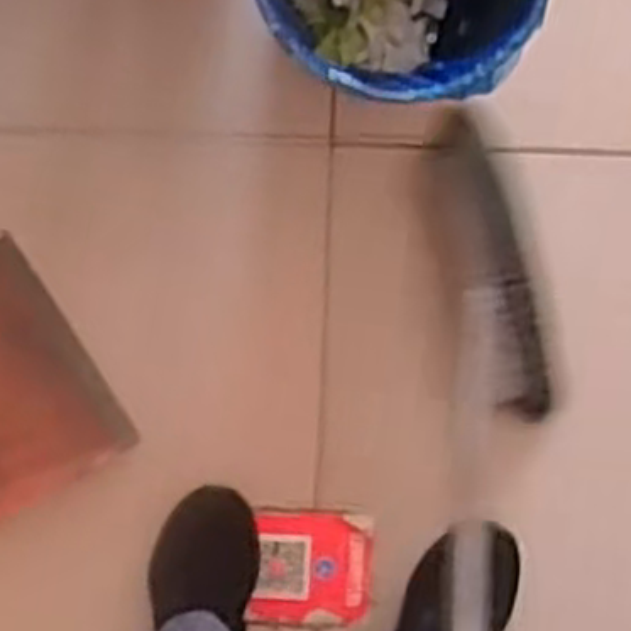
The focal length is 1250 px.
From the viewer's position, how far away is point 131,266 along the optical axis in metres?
1.313

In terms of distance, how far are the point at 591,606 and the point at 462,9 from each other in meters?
0.626

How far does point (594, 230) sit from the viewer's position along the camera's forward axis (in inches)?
50.62

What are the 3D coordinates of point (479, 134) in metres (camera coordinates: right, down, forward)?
(0.164, -0.181, 1.276)

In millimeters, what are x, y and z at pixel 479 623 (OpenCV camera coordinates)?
(101, 190, 772)

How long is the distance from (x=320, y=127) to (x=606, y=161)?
11.29 inches

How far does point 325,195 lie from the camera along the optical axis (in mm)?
1303

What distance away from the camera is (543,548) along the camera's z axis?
1337mm

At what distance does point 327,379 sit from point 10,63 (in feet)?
1.513

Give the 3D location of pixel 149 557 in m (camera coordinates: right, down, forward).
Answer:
(-0.175, 0.255, 1.308)

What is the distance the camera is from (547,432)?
4.379ft

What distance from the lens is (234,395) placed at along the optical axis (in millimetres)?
1322

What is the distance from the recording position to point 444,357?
4.318ft

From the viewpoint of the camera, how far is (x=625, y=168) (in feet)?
4.131

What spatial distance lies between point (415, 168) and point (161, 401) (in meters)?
0.358

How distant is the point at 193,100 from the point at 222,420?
33.3 cm

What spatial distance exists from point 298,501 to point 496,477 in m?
0.212

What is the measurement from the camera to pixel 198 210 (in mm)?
1308
